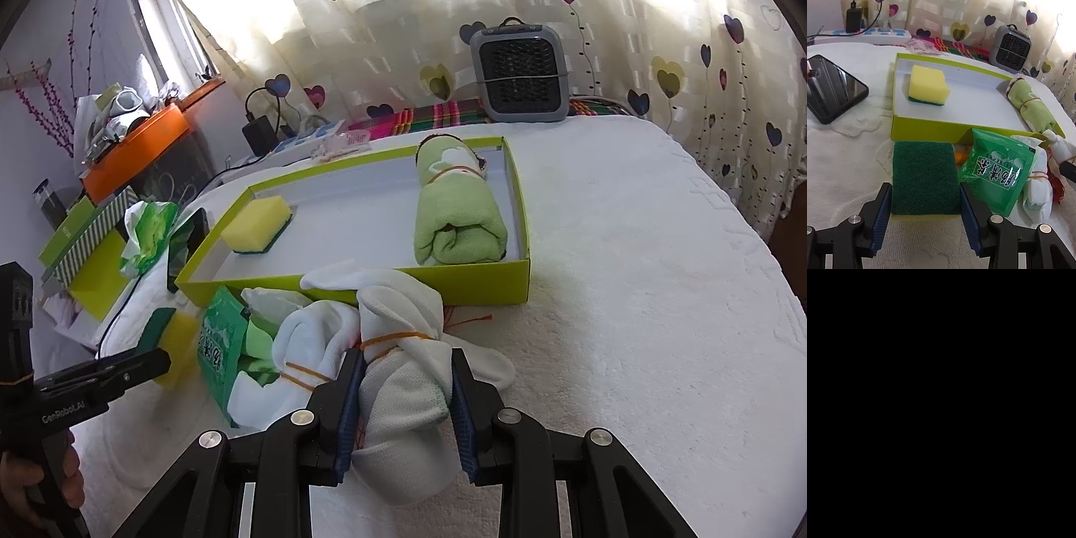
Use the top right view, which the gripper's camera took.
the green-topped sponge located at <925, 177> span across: 4 centimeters
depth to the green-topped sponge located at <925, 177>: 11 centimeters
